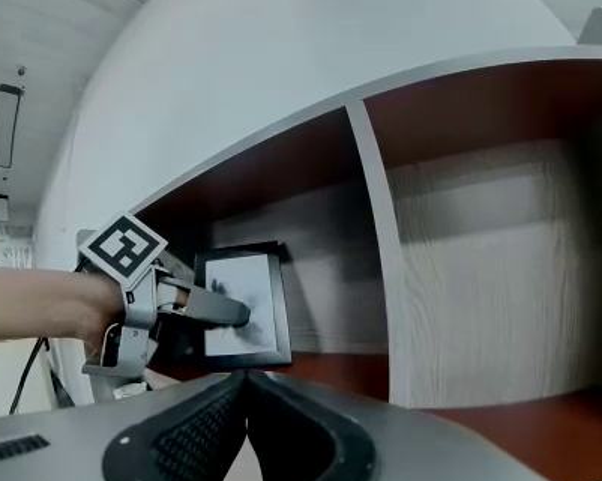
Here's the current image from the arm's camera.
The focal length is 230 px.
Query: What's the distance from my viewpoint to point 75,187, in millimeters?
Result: about 840 mm
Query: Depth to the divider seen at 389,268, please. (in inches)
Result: about 4.9 in
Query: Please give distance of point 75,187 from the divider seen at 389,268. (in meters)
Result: about 1.471 m
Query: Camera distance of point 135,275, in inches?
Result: about 6.5 in
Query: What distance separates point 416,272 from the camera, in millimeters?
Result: about 235 mm
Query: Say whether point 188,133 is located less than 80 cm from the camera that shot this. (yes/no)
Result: yes
